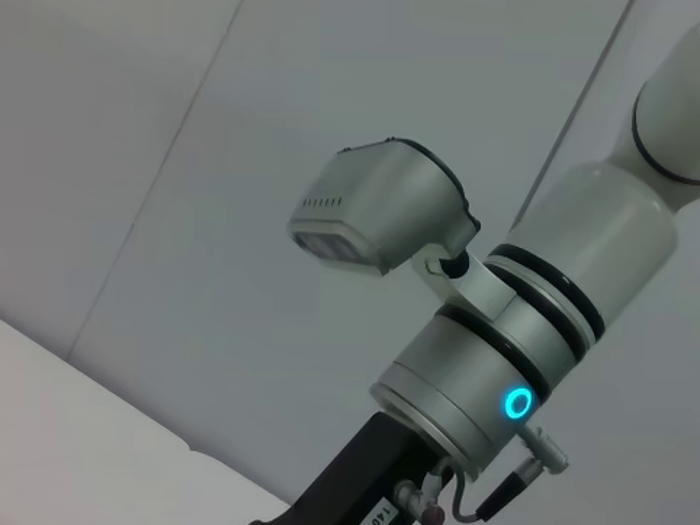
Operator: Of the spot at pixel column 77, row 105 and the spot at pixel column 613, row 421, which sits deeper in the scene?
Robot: the spot at pixel column 77, row 105
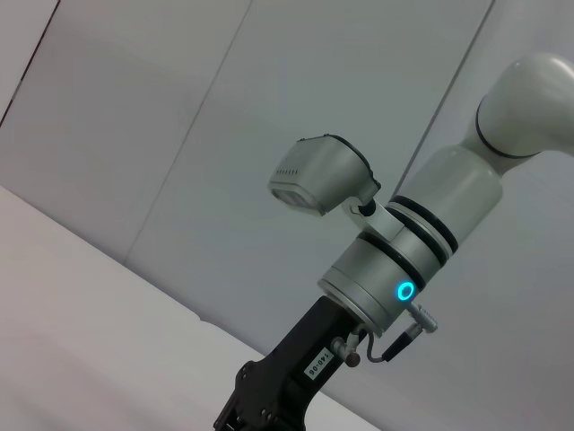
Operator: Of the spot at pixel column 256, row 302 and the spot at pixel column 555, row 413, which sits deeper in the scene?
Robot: the spot at pixel column 256, row 302
